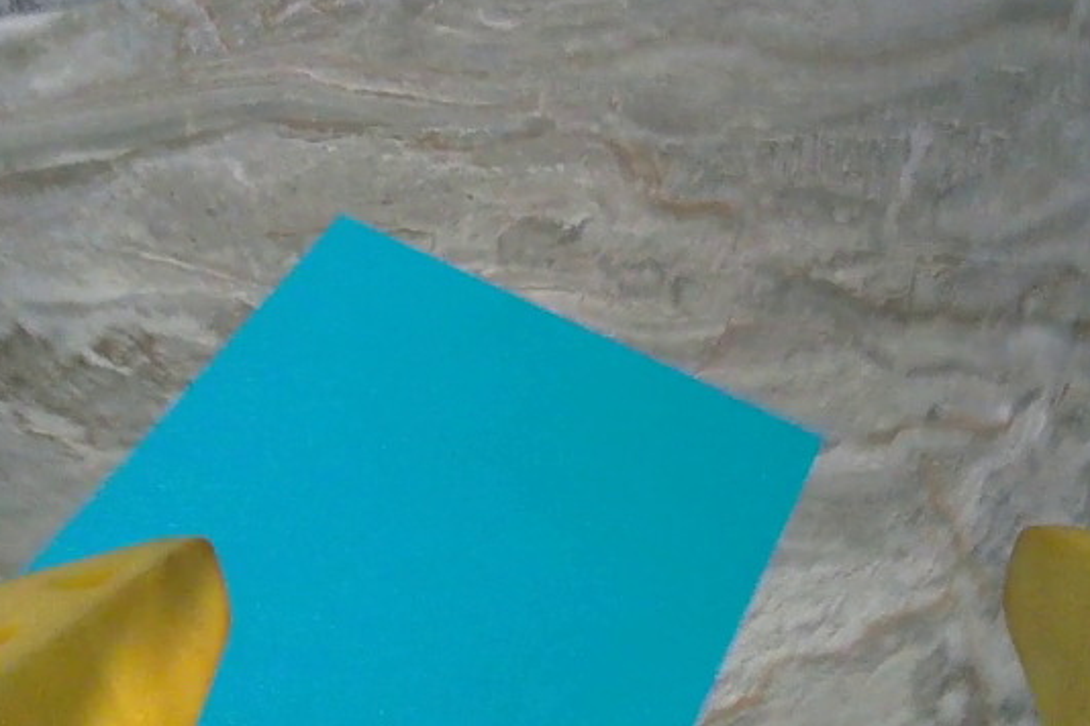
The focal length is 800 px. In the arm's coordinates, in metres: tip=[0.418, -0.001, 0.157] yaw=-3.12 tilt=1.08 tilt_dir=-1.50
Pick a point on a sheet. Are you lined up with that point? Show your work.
Sheet: pixel (443, 535)
Spot straight below the gripper: (670, 722)
Error right in the image ≈ -0.065 m
Error up in the image ≈ 0.050 m
Image right, in the arm's axes = (cos(yaw), sin(yaw)) = (cos(-3.12), sin(-3.12)) = (-1.000, -0.022)
Image up, in the arm's axes = (-sin(yaw), cos(yaw)) = (0.022, -1.000)
Move = error right × image right + error up × image up = -0.065 × (-1.000, -0.022) + 0.050 × (0.022, -1.000) = (0.066, -0.049) m
Target = tip + move = (0.418, -0.001) + (0.066, -0.049) = (0.484, -0.050) m
Distance to move = √(0.066² + (-0.049)²) = 0.082 m
Lined up (within 0.02 m)? 0.082 ≥ 0.02, so no
